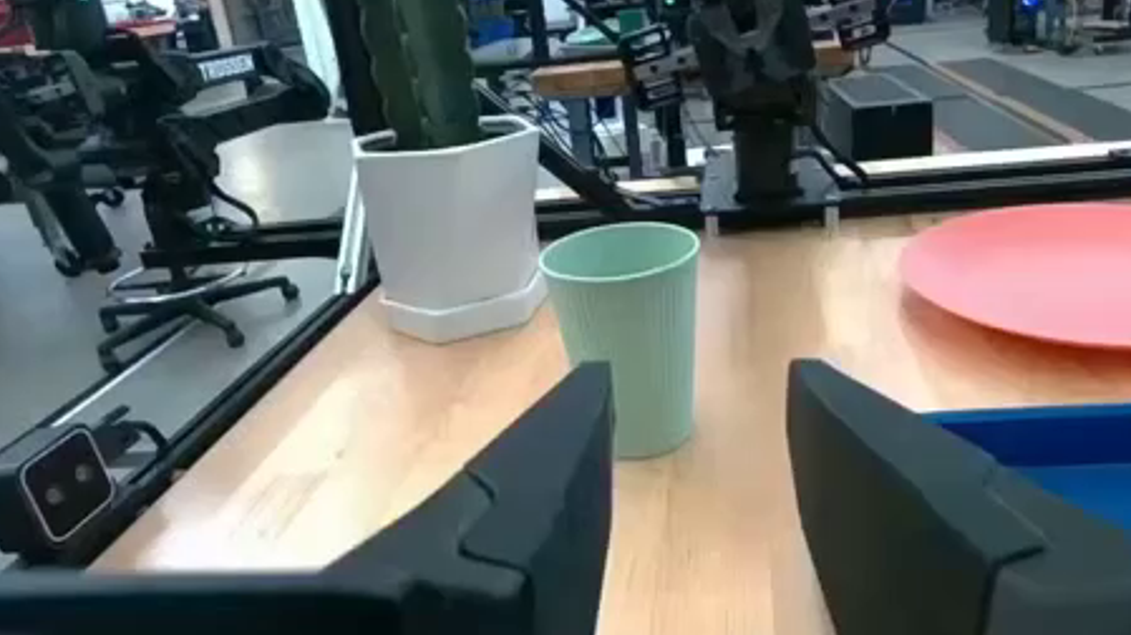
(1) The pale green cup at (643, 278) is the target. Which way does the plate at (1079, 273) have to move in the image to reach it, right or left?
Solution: left
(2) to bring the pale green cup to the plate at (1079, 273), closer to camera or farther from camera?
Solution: farther
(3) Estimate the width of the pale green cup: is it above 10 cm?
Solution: no
